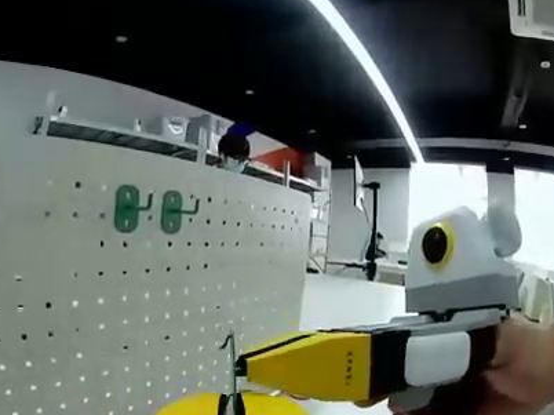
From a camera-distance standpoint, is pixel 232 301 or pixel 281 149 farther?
pixel 281 149

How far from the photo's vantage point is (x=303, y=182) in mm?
4269

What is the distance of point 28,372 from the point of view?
0.481 feet

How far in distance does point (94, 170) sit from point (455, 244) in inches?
10.97

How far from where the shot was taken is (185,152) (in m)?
2.790

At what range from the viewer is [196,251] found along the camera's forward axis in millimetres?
313

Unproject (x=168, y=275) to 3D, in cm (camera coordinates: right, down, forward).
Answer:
(-11.1, 6.9, 28.1)

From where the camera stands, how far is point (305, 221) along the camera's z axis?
0.515m

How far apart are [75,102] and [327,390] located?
9.919 feet

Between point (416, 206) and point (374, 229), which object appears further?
point (416, 206)

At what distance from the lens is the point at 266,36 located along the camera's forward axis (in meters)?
2.479

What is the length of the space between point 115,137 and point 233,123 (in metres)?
2.072

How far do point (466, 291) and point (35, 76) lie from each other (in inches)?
121.80

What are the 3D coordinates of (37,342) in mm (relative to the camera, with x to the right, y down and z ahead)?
(-195, 106, 161)

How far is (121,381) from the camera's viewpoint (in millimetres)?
224

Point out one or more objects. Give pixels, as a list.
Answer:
- thin metal hook rod (233, 359)

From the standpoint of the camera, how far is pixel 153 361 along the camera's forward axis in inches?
10.16

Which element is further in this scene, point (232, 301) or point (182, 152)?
point (182, 152)
